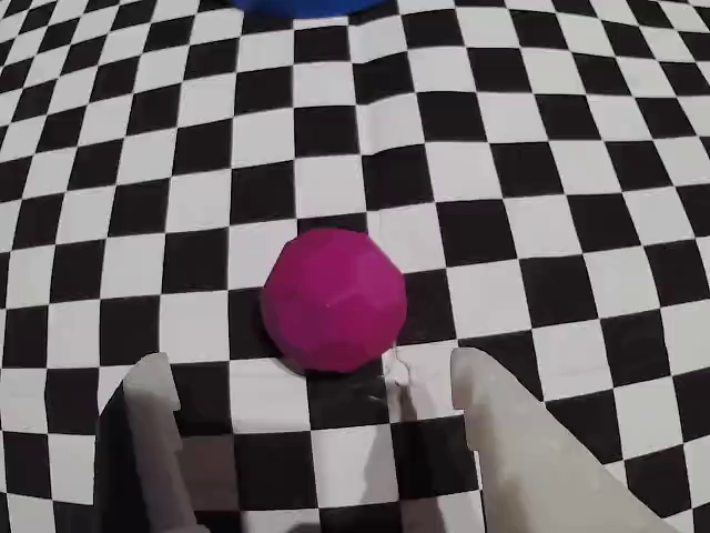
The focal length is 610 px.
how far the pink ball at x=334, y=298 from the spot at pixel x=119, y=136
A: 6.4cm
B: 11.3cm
B
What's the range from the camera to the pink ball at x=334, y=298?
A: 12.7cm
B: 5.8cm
A
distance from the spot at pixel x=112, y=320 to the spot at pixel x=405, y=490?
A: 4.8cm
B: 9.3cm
B
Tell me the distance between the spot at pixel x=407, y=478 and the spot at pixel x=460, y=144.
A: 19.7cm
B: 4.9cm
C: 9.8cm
C
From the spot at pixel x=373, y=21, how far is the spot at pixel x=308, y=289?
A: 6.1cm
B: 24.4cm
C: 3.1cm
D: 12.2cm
D
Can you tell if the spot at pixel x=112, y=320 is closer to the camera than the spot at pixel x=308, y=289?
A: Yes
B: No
B
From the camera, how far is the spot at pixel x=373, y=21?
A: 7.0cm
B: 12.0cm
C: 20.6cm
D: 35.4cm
C
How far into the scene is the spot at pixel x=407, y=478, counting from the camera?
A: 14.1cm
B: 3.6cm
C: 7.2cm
A
